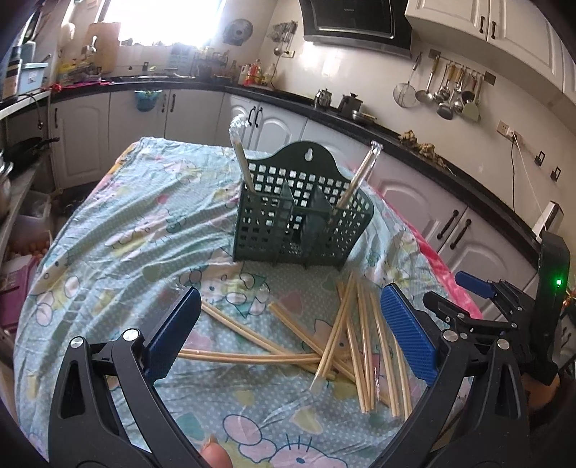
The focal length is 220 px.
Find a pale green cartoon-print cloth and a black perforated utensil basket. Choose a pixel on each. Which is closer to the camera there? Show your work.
Pale green cartoon-print cloth: pixel (154, 233), depth ~ 28.5 cm
Black perforated utensil basket: pixel (313, 189), depth ~ 32.7 cm
Comparison: 28.5 < 32.7
Closer to the camera: pale green cartoon-print cloth
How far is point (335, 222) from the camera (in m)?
0.29
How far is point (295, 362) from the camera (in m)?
0.20
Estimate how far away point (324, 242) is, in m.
0.31
